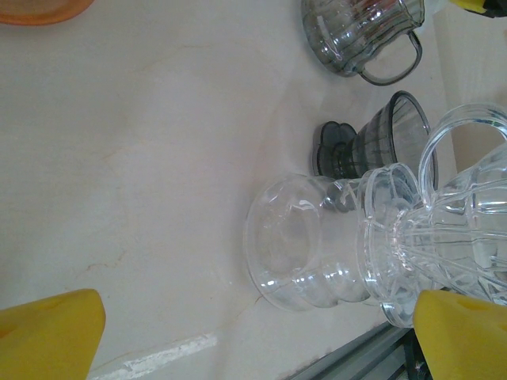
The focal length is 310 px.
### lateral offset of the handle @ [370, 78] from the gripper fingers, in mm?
right 132 mm

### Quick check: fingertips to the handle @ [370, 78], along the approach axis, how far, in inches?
around 12.3 in

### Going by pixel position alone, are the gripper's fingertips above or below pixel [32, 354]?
above

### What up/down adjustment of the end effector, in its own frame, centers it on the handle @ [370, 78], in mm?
up 32 mm

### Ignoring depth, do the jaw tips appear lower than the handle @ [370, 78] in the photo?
yes

